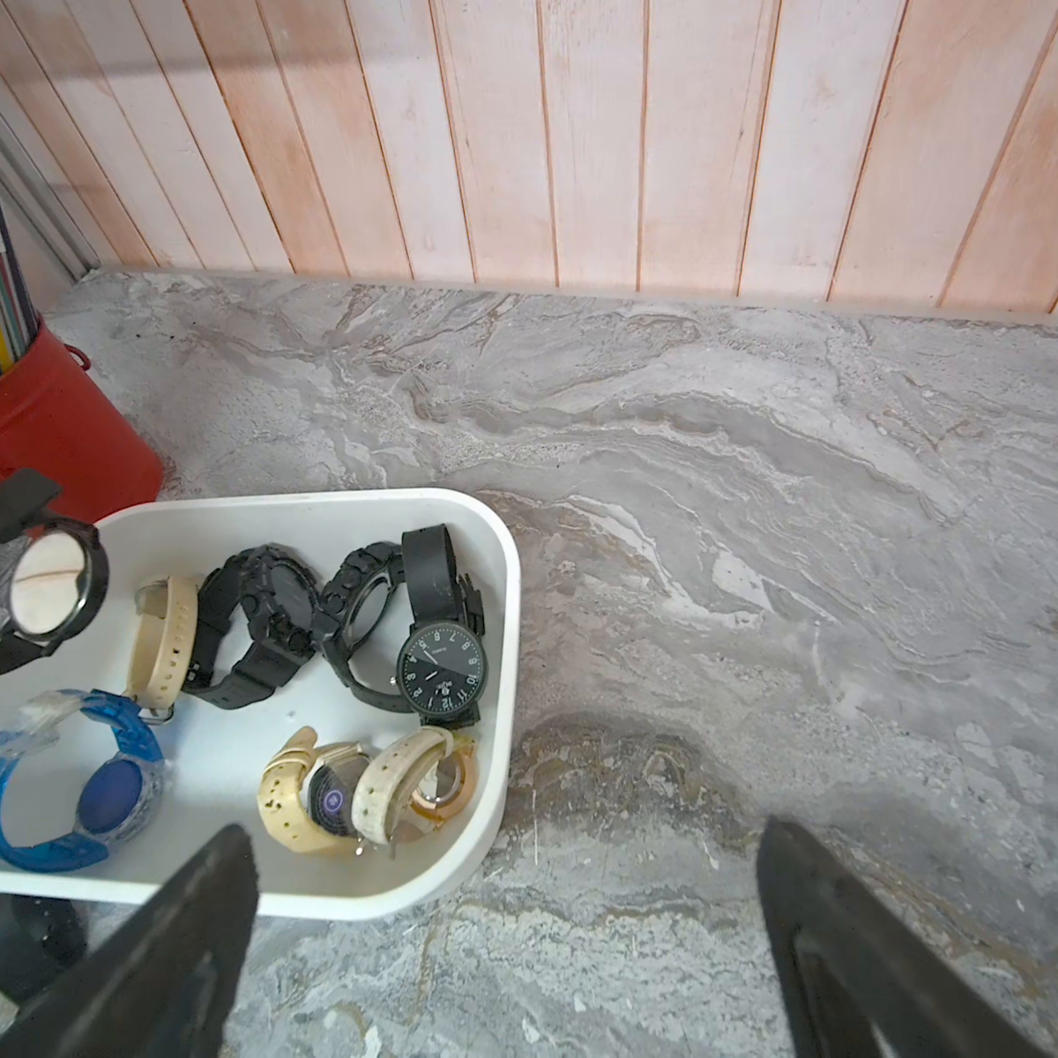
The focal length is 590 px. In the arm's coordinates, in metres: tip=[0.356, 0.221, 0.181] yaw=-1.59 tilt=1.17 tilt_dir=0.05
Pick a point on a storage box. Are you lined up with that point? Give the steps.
Storage box: pixel (511, 587)
Going straight down, the gripper lands at: (596, 975)
Error right in the picture ≈ -0.020 m
Error up in the picture ≈ 0.117 m
Picture right, in the arm's axes = (cos(yaw), sin(yaw)) = (cos(-1.59), sin(-1.59)) = (-0.019, -1.000)
Picture up, in the arm's axes = (-sin(yaw), cos(yaw)) = (1.000, -0.019)
Move = error right × picture right + error up × picture up = -0.020 × (-0.019, -1.000) + 0.117 × (1.000, -0.019) = (0.117, 0.018) m
New position = tip + move = (0.356, 0.221) + (0.117, 0.018) = (0.473, 0.239) m
Length of the move = √(0.117² + 0.018²) = 0.118 m
Lined up (within 0.02 m)? 0.118 ≥ 0.02, so no
